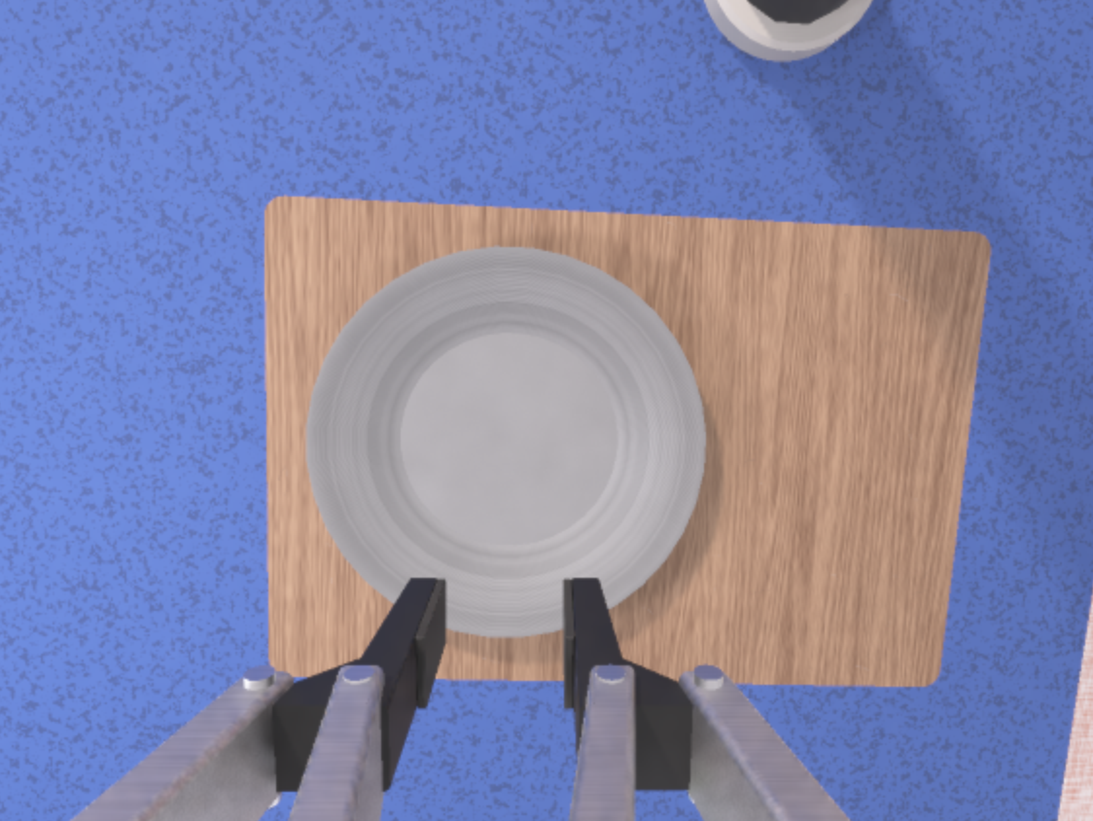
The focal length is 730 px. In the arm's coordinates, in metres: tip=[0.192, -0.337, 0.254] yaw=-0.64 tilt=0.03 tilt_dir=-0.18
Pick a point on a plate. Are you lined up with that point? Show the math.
Plate: at (506, 436)
Where the gripper would land: (522, 412)
Error right in the picture ~ -0.008 m
Error up in the picture ~ -0.014 m
Picture right, in the arm's axes = (cos(yaw), sin(yaw)) = (cos(-0.64), sin(-0.64)) = (0.802, -0.597)
Picture up, in the arm's axes = (-sin(yaw), cos(yaw)) = (0.597, 0.802)
Move = error right * picture right + error up * picture up = -0.008 * (0.802, -0.597) + (-0.014) * (0.597, 0.802) = (-0.015, -0.006) m
Target = tip + move = (0.192, -0.337) + (-0.015, -0.006) = (0.177, -0.343) m
Distance to move = sqrt((-0.015)**2 + (-0.006)**2) = 0.016 m
Lined up (within 0.02 m)? 0.016 < 0.02, so yes
